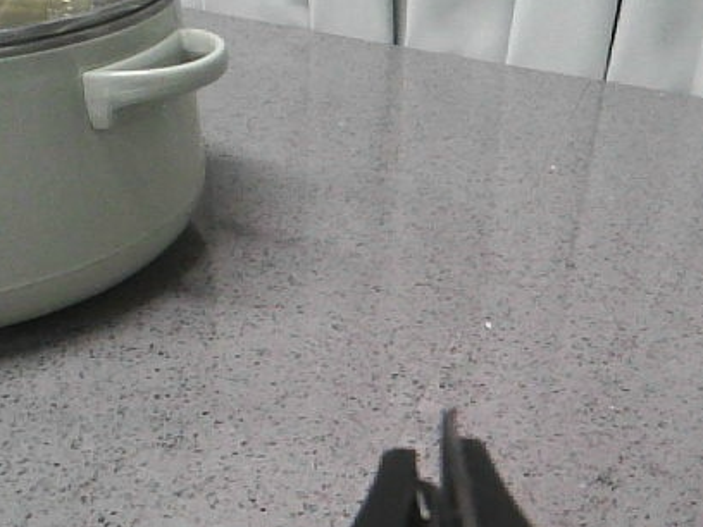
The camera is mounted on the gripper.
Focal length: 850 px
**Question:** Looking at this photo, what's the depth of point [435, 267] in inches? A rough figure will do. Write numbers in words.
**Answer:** eighteen inches

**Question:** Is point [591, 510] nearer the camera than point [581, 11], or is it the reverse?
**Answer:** point [591, 510]

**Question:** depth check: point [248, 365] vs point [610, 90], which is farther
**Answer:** point [610, 90]

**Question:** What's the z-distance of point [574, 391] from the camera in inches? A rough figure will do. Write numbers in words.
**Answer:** fifteen inches

